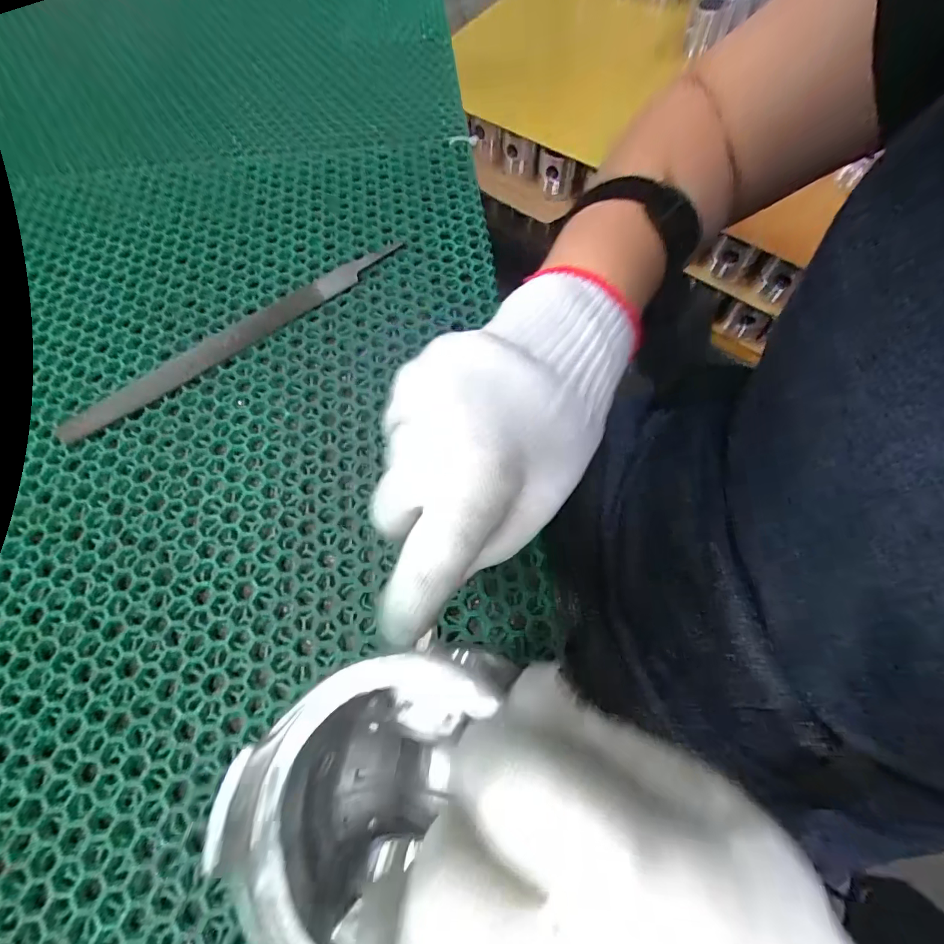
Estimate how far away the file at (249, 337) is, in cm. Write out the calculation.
Edge pixels: (59, 440), (402, 245)
Physical size ≈ 25.4 cm
Size in pixels = √((402 − 59)² + (440 − 245)²) = 395 px
Focal length ≈ 430 px
Distance = focal length × physical size / size in pixels = 430 × 25.4 / 395 = 27.7 cm
